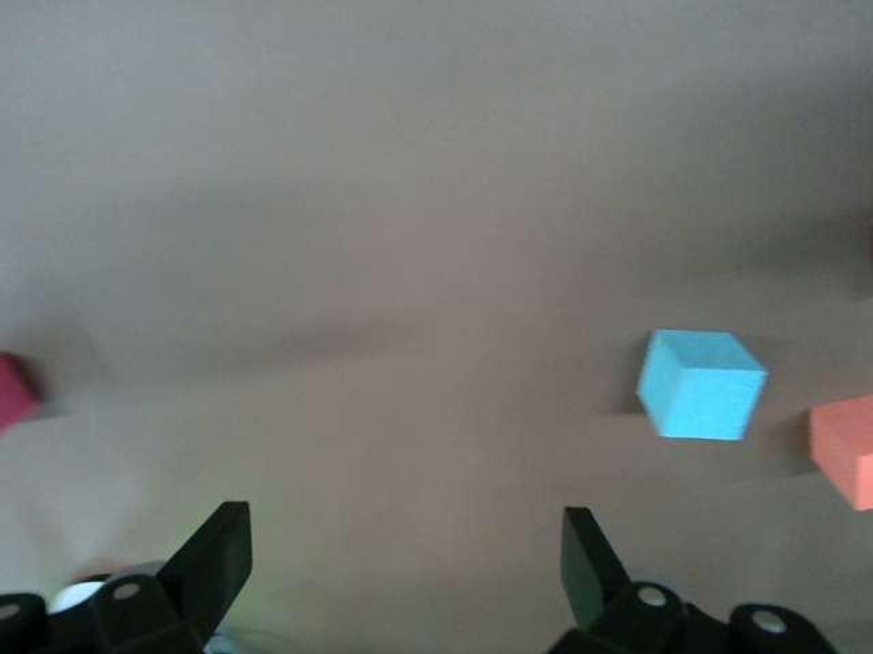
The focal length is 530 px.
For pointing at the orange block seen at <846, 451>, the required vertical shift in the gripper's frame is down.
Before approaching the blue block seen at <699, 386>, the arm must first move 0.189 m right and 0.007 m up.
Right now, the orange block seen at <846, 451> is 0.403 m from the gripper tips.
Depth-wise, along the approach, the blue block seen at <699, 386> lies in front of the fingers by 0.203 m.
